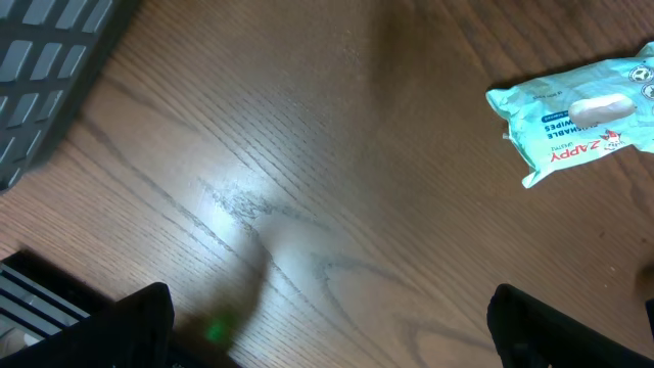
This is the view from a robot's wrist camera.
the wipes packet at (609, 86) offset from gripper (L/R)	right: 20.5 cm
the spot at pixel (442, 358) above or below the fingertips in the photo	below
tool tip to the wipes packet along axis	17.6 cm
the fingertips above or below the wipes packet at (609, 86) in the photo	below
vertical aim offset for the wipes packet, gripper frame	up: 3.1 cm
